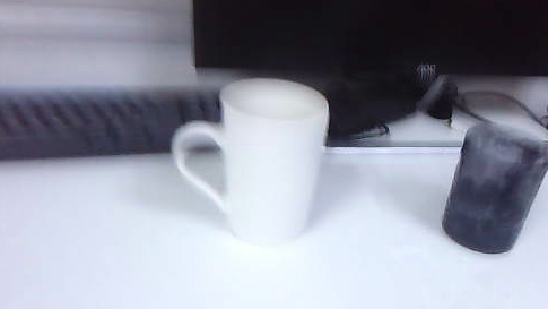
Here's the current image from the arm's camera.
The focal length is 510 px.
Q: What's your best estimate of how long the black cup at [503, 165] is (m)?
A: 0.114 meters
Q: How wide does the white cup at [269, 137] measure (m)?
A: 0.118 meters
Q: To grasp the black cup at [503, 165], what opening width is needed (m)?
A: 0.070 meters
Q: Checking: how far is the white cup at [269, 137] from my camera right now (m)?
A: 0.381 meters
